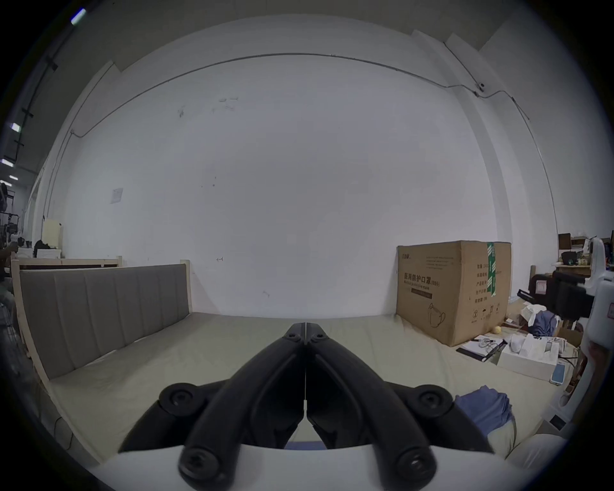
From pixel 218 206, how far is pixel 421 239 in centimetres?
153.8

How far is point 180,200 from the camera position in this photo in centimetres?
116.8

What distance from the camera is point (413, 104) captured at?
1.313m

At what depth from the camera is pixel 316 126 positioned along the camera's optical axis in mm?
1249

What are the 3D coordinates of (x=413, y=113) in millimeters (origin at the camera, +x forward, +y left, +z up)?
(1304, -1079, 1355)

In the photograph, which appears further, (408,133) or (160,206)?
(408,133)

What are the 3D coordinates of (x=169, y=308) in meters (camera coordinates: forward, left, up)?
(0.845, 0.830, -0.377)

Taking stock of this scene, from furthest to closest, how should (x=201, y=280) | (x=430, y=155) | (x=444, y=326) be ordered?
(x=430, y=155) → (x=201, y=280) → (x=444, y=326)

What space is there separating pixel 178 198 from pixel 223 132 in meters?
0.652

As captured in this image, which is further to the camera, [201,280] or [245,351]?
[201,280]

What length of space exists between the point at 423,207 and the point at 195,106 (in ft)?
7.568

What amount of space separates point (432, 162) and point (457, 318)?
1364 mm

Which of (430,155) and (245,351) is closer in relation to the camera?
(245,351)

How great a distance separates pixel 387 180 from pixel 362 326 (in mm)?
1057

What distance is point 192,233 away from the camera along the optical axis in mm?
1162

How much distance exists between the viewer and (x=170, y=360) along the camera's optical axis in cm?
48.2

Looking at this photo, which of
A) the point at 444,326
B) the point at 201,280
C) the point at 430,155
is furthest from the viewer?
the point at 430,155

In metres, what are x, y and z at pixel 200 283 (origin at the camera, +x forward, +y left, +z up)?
(1.146, 0.773, -0.267)

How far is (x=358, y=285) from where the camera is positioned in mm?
1198

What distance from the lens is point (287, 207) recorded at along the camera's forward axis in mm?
1205

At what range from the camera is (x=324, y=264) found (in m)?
1.195

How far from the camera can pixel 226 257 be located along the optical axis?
116.8 centimetres

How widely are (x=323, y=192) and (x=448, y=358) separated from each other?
1.196 m
